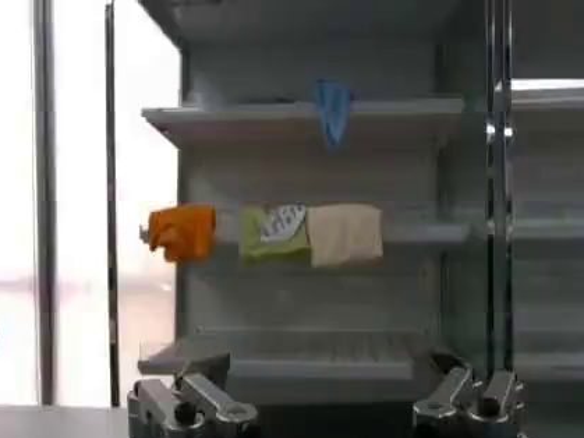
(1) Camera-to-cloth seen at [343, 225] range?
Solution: 1.23 metres from the camera.
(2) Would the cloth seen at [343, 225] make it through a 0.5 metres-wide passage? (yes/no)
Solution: Yes
